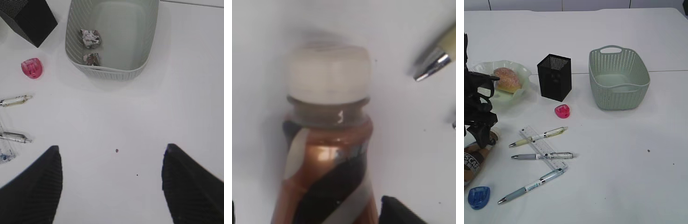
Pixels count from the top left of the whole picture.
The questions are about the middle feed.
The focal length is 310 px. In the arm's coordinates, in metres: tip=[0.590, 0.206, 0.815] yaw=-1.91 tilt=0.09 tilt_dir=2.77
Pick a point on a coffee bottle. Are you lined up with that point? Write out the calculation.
Coffee bottle: pixel (323, 205)
Going straight down, the gripper lands at: (307, 212)
Error right in the picture ≈ 0.006 m
Error up in the picture ≈ 0.004 m
Picture right, in the arm's axes = (cos(yaw), sin(yaw)) = (cos(-1.91), sin(-1.91)) = (-0.333, -0.943)
Picture up, in the arm's axes = (-sin(yaw), cos(yaw)) = (0.943, -0.333)
Move = error right × picture right + error up × picture up = 0.006 × (-0.333, -0.943) + 0.004 × (0.943, -0.333) = (0.002, -0.007) m
New position = tip + move = (0.590, 0.206) + (0.002, -0.007) = (0.592, 0.199) m
Distance to move = √(0.002² + (-0.007)²) = 0.007 m
Lined up (within 0.02 m)? 0.007 < 0.02, so yes
